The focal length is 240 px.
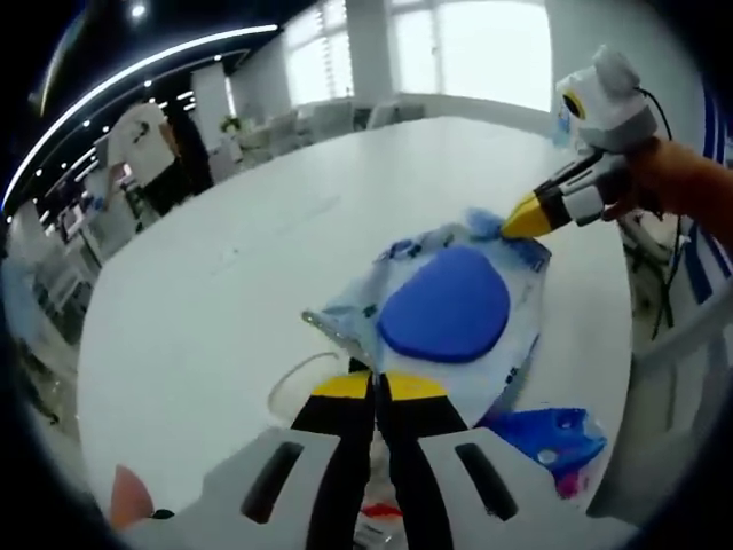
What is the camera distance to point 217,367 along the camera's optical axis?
213 millimetres

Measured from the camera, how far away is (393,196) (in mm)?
473

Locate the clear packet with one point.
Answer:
[521,312]

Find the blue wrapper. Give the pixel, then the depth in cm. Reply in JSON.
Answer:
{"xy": [548, 441], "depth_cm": 12.3}

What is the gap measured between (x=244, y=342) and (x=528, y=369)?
302 mm

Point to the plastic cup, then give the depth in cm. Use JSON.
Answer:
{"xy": [300, 384], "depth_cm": 20.2}

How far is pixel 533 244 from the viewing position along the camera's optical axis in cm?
18.5

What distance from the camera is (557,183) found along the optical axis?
0.518 ft

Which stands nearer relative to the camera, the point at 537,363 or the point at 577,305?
the point at 537,363

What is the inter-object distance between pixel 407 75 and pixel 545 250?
2.796m

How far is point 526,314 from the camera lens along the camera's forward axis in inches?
6.01

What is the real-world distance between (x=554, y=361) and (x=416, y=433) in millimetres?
215

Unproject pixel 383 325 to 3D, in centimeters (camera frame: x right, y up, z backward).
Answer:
(0.4, -3.3, -14.0)

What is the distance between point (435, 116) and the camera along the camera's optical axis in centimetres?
211.8

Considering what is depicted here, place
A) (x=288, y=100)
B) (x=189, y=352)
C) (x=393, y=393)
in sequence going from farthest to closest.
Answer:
(x=288, y=100)
(x=189, y=352)
(x=393, y=393)

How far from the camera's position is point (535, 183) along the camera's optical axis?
1.683 ft

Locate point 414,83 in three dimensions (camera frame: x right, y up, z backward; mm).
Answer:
(403, 1997, -2043)

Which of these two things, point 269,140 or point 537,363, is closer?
point 537,363

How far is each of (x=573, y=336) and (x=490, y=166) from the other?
560 mm

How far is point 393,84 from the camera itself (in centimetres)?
215.0
